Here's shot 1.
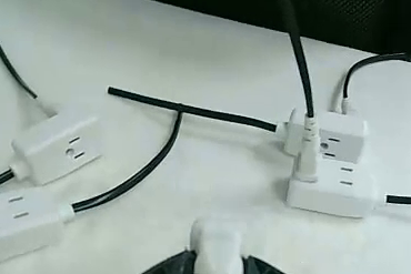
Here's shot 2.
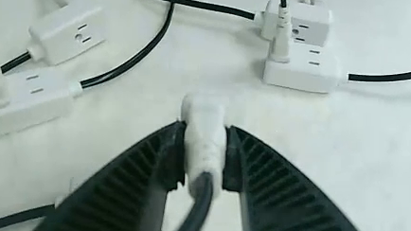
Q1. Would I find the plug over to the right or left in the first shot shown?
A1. Left

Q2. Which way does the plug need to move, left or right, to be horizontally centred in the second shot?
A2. Right

